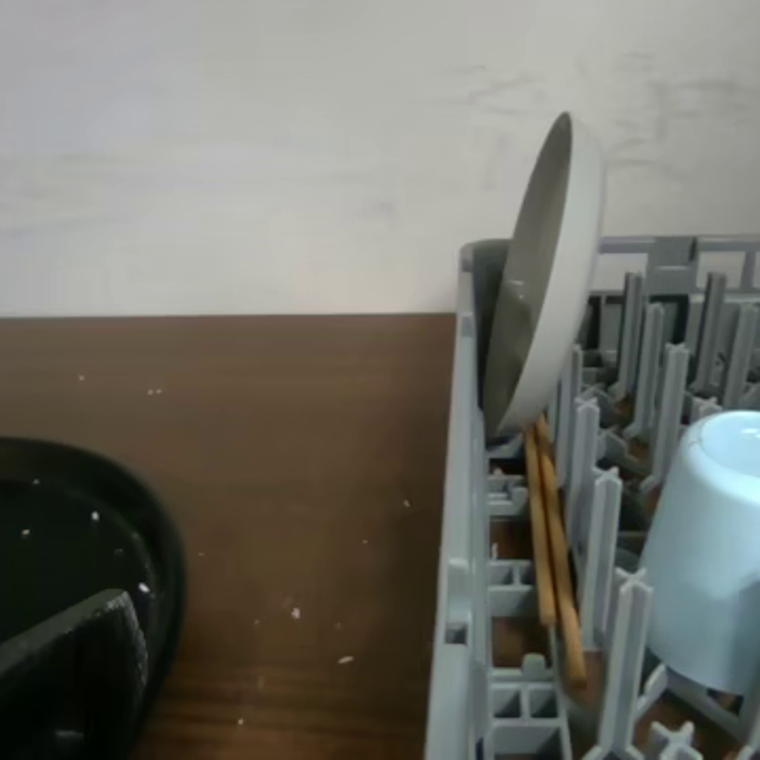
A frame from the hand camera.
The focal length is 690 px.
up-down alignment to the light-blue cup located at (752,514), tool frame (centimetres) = down 6.0
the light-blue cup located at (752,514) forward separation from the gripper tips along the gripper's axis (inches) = 4.4
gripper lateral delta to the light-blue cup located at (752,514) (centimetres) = right 9.3
